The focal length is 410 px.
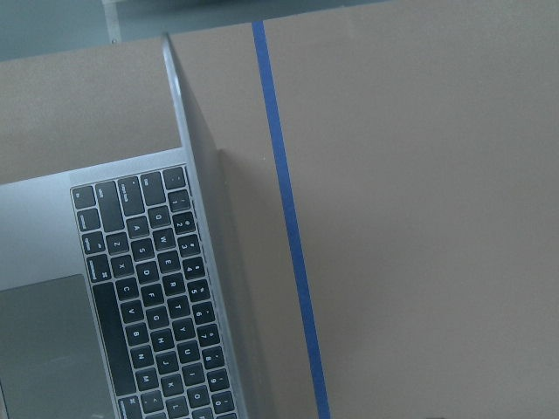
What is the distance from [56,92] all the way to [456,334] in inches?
15.82

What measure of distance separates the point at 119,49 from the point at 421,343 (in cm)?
36.4

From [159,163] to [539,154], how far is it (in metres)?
0.328

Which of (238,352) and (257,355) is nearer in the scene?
(238,352)

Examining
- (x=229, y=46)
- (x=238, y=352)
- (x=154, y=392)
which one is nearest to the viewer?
(x=238, y=352)

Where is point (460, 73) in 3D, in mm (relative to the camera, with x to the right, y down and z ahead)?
(158, -120, 354)

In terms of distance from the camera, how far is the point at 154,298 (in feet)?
1.083

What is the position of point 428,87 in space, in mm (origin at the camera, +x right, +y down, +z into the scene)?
(130, -108, 353)

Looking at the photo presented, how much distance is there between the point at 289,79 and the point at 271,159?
0.071 meters

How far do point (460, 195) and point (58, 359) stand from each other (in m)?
0.365

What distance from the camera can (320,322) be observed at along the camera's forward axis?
35.0cm

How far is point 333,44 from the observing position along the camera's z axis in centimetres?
35.3

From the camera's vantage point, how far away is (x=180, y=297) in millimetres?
330

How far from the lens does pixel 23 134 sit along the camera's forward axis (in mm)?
342

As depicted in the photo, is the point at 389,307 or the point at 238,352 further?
the point at 389,307

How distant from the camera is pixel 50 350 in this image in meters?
0.330

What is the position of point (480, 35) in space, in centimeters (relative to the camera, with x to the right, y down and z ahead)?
(17.7, -15.5, 35.5)

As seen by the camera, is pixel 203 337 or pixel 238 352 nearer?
pixel 238 352

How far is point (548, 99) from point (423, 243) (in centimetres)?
16.8

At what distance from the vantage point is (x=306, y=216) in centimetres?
35.0

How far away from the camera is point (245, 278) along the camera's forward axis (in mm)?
346

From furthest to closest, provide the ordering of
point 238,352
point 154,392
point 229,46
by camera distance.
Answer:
point 229,46 > point 154,392 > point 238,352

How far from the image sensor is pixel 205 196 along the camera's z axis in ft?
0.480
